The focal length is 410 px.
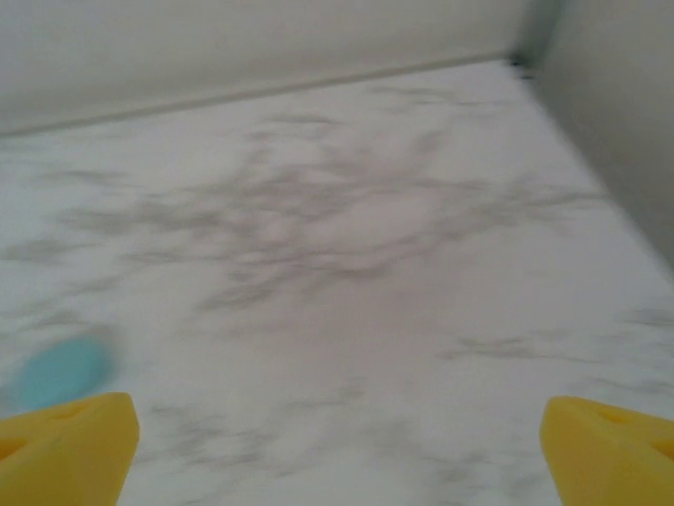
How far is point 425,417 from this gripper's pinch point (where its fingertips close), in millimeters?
206

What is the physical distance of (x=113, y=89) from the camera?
474mm

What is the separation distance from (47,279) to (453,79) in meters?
0.468

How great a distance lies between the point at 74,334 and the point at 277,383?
0.543 feet

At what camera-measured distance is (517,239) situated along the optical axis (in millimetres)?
356

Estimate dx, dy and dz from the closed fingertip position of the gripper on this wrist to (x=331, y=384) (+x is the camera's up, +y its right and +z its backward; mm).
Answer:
(-57, -6, -197)

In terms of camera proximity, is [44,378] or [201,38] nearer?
[44,378]

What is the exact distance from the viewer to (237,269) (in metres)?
0.345

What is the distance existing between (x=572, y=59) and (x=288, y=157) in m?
0.374

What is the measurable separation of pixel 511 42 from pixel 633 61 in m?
0.165

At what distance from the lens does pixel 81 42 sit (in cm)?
42.6

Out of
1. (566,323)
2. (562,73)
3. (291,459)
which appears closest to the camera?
(291,459)

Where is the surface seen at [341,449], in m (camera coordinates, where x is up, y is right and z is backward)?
(-0.128, 0.002, -0.266)

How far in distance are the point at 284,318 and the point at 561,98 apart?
461 millimetres

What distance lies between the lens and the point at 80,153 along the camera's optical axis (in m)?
0.432

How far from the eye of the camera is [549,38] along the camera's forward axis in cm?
51.4

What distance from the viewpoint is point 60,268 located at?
350 mm

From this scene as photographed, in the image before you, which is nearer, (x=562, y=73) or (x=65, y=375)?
(x=65, y=375)

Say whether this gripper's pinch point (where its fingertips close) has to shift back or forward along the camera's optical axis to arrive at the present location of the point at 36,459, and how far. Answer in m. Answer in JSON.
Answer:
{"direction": "back", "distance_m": 0.029}

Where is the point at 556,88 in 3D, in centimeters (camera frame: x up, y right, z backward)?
(21.4, 28.3, -53.0)

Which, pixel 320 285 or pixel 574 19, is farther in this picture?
pixel 574 19

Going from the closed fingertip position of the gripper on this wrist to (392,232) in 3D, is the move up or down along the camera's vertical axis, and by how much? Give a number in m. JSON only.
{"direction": "up", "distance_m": 0.054}

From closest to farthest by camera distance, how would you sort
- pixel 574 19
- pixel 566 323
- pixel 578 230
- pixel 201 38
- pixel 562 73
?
pixel 566 323, pixel 578 230, pixel 201 38, pixel 574 19, pixel 562 73

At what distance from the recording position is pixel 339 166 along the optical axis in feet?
1.347

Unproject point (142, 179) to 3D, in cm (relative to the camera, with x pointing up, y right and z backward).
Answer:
(7.3, -19.5, -40.8)

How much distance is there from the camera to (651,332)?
0.306m

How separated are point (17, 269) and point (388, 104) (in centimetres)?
39.5
